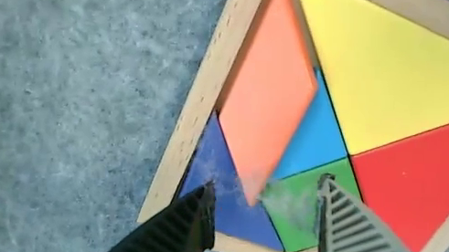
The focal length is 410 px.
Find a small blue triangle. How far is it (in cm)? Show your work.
Position in the image: (316, 143)
Edge pixels: (299, 125), (344, 143)
Span in pixels = √((344 - 299)² + (143 - 125)²) = 48 px
Actual span ≈ 1.8 cm
Distance = focal length × actual span / span in pixels = 410 × 1.8 / 48 = 15.4 cm
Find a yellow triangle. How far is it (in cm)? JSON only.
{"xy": [402, 81], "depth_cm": 13.7}
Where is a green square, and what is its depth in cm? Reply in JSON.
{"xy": [288, 198], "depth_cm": 15.9}
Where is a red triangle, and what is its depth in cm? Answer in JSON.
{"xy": [414, 179], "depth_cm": 15.3}
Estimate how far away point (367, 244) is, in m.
0.10
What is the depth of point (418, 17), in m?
0.13
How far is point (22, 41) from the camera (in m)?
0.14
